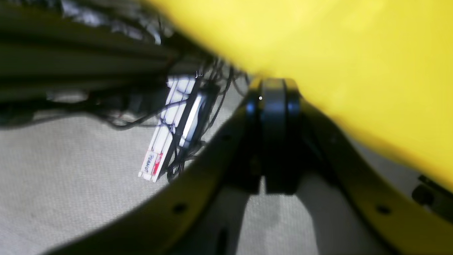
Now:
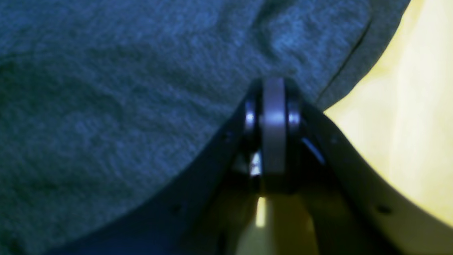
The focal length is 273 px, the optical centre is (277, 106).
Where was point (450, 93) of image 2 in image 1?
out of view
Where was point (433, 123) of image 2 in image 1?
out of view
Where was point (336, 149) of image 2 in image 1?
on the gripper
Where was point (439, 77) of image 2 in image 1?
out of view
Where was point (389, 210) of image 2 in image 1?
on the gripper
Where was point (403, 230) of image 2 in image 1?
on the gripper
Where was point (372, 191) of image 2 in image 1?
on the gripper
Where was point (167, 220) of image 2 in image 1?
on the gripper
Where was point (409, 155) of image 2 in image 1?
out of view
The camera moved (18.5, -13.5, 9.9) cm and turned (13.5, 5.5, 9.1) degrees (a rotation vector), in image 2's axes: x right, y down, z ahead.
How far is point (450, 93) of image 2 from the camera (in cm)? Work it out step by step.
Same point in image 1: out of view, so can't triangulate
Estimated depth ≈ 19.1 cm
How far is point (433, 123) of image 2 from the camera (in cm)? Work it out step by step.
Same point in image 1: out of view, so can't triangulate
Estimated depth ≈ 18.6 cm
